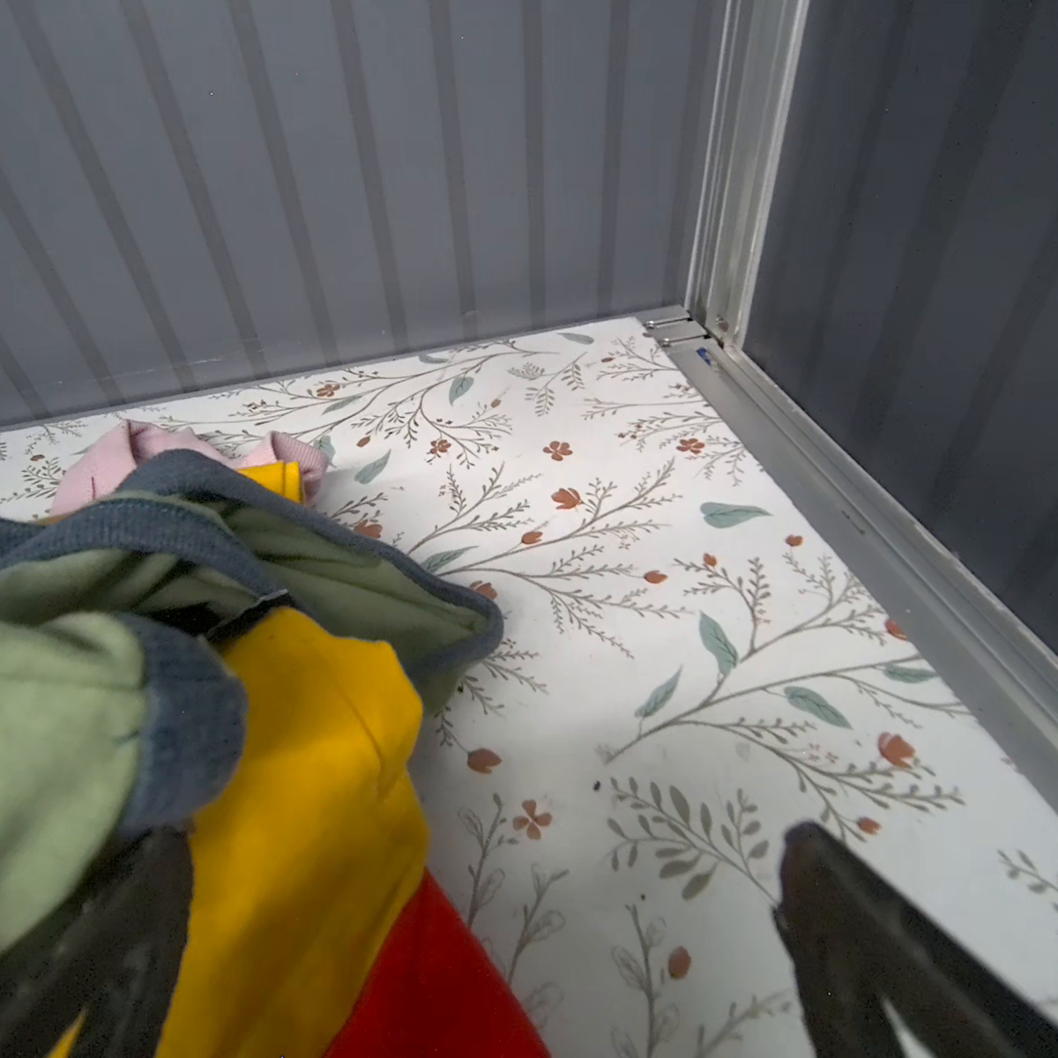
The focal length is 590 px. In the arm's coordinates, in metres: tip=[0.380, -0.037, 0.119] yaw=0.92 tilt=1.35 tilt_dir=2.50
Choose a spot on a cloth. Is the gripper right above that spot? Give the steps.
Cloth: pixel (439, 1004)
Where the gripper would land: (505, 995)
Error right in the picture ≈ -0.015 m
Error up in the picture ≈ -0.002 m
Picture right, in the arm's axes = (cos(yaw), sin(yaw)) = (cos(0.92), sin(0.92)) = (0.606, 0.796)
Picture up, in the arm's axes = (-sin(yaw), cos(yaw)) = (-0.796, 0.606)
Move = error right * picture right + error up * picture up = -0.015 * (0.606, 0.796) + (-0.002) * (-0.796, 0.606) = (-0.007, -0.013) m
Goal = tip + move = (0.380, -0.037) + (-0.007, -0.013) = (0.373, -0.050) m
Distance to move = sqrt((-0.007)^2 + (-0.013)^2) = 0.015 m
Lined up (within 0.02 m)? 0.015 < 0.02, so yes
